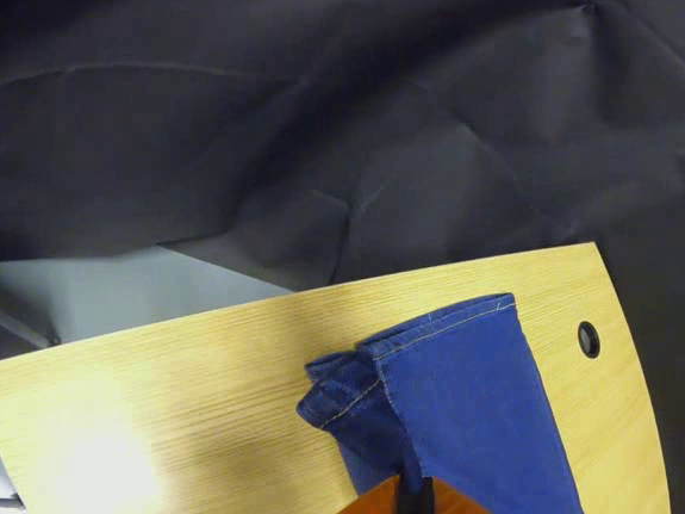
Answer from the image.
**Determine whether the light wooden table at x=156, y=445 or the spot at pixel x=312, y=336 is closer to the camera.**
The light wooden table at x=156, y=445

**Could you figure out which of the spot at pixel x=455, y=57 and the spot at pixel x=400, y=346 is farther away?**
The spot at pixel x=455, y=57

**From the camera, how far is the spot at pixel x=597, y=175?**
535 millimetres

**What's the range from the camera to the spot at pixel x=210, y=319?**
277 millimetres

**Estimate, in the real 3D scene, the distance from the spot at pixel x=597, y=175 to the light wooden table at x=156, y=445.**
716 millimetres

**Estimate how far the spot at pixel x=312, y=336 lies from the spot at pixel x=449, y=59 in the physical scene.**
536 millimetres

